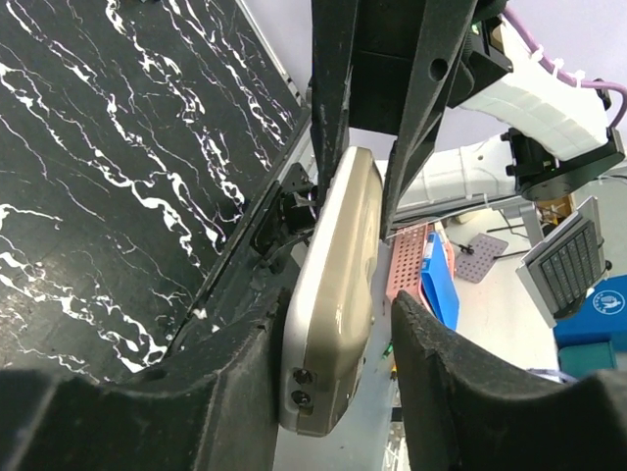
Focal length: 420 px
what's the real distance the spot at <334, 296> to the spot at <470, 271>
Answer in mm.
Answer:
Around 3107 millimetres.
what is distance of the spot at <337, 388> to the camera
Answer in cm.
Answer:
I'd estimate 11.1 centimetres.
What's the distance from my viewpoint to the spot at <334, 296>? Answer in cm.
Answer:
Close to 10.8 centimetres.
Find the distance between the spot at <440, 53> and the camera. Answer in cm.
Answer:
About 18.2 centimetres.
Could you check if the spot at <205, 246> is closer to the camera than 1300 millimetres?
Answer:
Yep
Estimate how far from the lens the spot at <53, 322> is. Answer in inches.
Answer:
It's 14.4 inches away.
